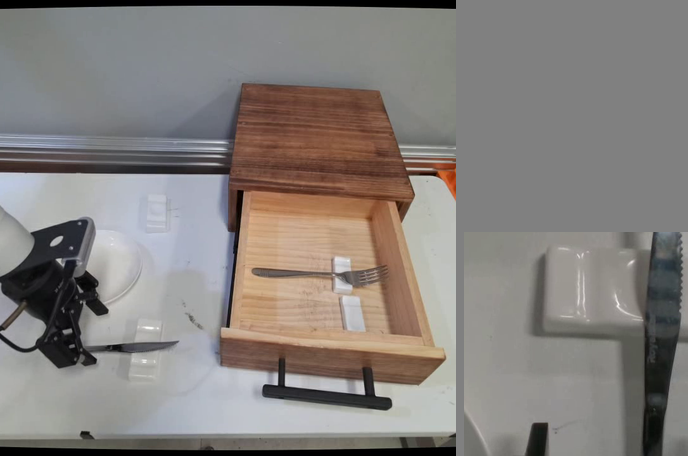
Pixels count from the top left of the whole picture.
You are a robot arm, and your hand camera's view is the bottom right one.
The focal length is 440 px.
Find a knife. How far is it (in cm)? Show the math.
Location: (661, 349)
Edges: (644, 346), (676, 347)
Span in the image = √((676 − 644)² + (347 − 346)²) = 32 px
True span ≈ 1.5 cm
Distance from the camera = focal length × true span / span in the image = 440 × 1.5 / 32 = 20.6 cm
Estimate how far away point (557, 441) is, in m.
0.22
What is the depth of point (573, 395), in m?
0.22
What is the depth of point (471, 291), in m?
0.22
